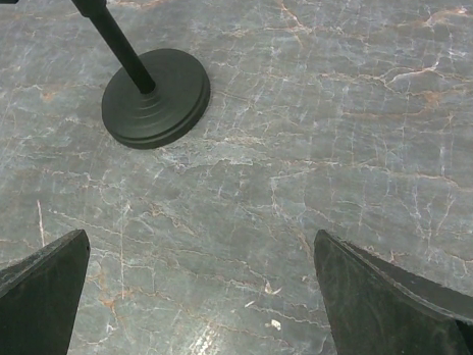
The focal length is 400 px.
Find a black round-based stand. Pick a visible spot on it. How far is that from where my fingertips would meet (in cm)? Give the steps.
Where the fingertips would meet: pixel (201, 241), depth: about 14.9 cm
Black round-based stand: pixel (150, 120), depth: about 37.0 cm
Ahead = object depth - fingertip depth = 37.0 - 14.9 = 22.1 cm
Right of the fingertips: about -5.0 cm
Down from the fingertips: about -8.0 cm
Straight-line distance = sqrt(ahead^2 + right^2 + down^2) = sqrt(22.1^2 + (-5.0)^2 + (-8.0)^2) = 24.0 cm
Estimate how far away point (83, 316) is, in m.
0.32
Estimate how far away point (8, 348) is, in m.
0.09
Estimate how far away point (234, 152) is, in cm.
34.6
